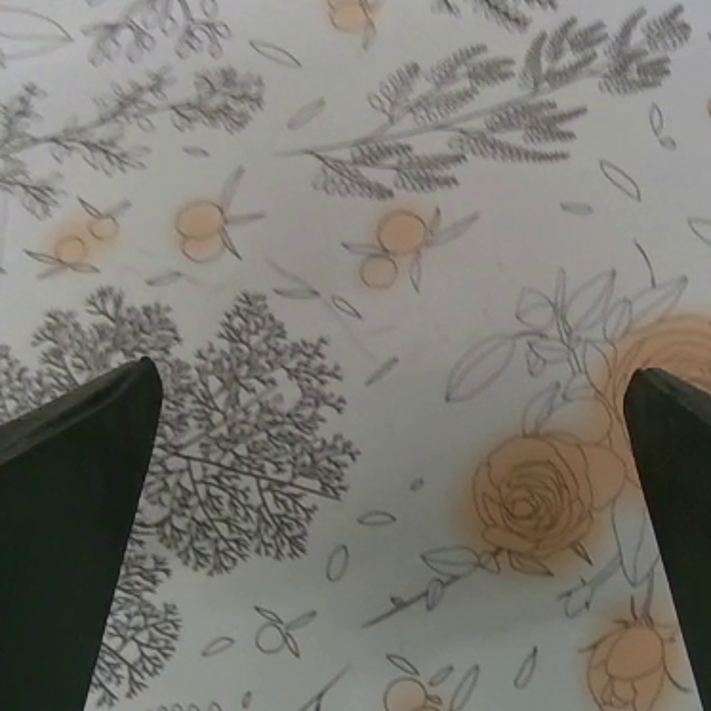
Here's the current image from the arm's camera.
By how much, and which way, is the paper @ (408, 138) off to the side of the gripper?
right: 0.4 cm
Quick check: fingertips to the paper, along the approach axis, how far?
~6.6 cm
